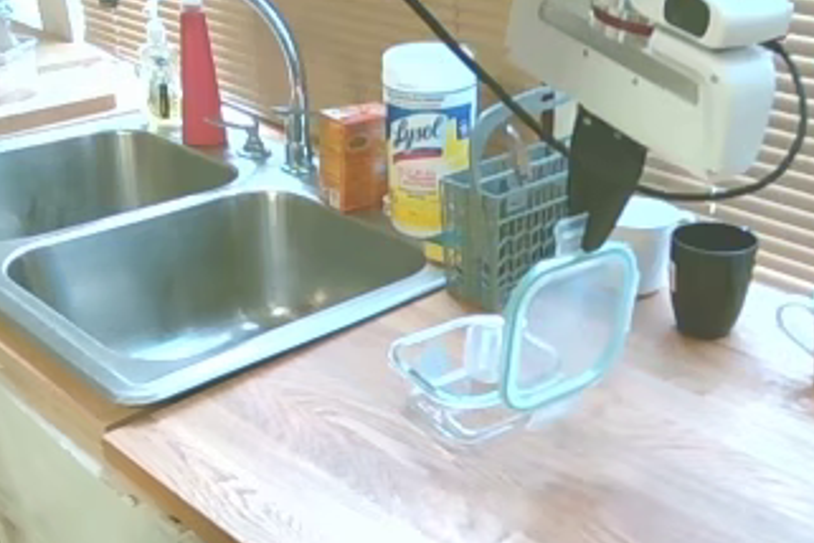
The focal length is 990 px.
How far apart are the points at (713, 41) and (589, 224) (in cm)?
17.7
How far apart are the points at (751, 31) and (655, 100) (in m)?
0.075
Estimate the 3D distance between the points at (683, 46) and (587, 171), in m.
0.132
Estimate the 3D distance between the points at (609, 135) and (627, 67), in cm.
5.1
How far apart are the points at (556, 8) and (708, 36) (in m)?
0.141
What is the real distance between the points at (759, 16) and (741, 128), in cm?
5.9
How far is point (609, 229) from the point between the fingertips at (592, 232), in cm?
1.3
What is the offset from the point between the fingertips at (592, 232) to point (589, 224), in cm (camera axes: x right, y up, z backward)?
-0.3, 0.3, 1.7
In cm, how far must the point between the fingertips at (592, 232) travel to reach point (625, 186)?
4.8
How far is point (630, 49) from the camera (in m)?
0.594
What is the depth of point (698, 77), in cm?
56.0
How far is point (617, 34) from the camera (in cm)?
59.8
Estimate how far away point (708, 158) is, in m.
0.567
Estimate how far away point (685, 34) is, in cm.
54.4
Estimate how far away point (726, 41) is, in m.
0.523
